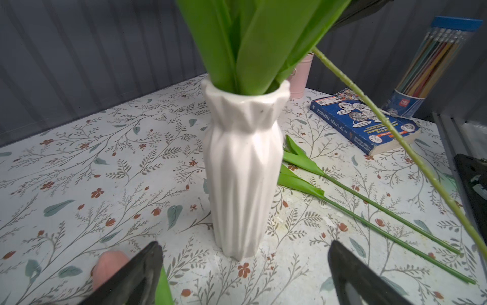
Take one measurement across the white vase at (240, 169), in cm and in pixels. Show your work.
True size ~ 5.2 cm
Endpoints: (205, 168), (279, 171)
Size in the image = sqrt((279 - 205)**2 + (171 - 168)**2) = 74 px
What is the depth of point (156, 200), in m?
0.247
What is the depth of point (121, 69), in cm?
45.4
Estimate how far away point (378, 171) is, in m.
0.311
